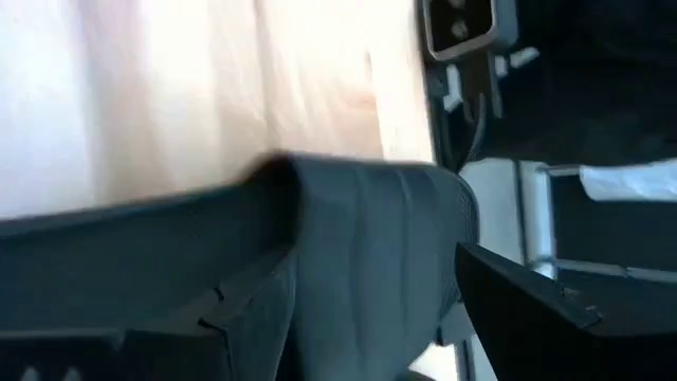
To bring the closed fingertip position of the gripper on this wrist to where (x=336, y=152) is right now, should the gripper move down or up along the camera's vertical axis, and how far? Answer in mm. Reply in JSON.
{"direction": "up", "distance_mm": 40}

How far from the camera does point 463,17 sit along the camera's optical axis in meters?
0.190

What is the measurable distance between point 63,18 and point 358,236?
0.134m

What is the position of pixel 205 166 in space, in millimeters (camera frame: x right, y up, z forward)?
(-56, 11, 140)

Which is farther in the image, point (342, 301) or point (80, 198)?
point (342, 301)

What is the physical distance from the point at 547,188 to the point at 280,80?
2.161 m

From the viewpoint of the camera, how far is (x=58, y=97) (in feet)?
0.377

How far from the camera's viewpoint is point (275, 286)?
0.087 meters

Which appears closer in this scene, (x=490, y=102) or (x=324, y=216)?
(x=324, y=216)

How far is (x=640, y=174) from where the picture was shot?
154.5 centimetres

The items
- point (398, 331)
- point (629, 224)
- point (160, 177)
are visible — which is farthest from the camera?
point (629, 224)

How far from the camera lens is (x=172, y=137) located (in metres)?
0.134

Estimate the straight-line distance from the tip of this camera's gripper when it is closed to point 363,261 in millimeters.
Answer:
45

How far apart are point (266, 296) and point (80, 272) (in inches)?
2.89

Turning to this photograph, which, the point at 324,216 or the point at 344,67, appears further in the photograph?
the point at 344,67

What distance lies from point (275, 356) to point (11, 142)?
4.21 inches

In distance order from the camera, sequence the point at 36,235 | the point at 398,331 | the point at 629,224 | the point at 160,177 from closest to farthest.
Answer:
the point at 36,235 → the point at 160,177 → the point at 398,331 → the point at 629,224

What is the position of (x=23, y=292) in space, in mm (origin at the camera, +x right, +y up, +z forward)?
(-95, -29, 102)

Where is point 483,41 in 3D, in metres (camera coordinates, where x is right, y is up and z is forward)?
(0.078, 0.083, 0.186)

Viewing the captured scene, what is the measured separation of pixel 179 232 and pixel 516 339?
114 mm

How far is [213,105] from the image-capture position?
0.143 metres

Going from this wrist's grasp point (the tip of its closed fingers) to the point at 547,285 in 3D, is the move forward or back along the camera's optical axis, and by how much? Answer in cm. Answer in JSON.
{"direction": "back", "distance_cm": 3.5}

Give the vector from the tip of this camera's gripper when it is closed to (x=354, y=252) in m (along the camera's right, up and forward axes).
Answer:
(-0.004, -0.006, 0.040)

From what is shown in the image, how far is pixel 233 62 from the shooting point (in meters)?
0.148

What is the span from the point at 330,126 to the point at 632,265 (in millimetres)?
2132

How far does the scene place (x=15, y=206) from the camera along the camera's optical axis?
10.7 centimetres

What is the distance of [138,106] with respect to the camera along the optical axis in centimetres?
12.8
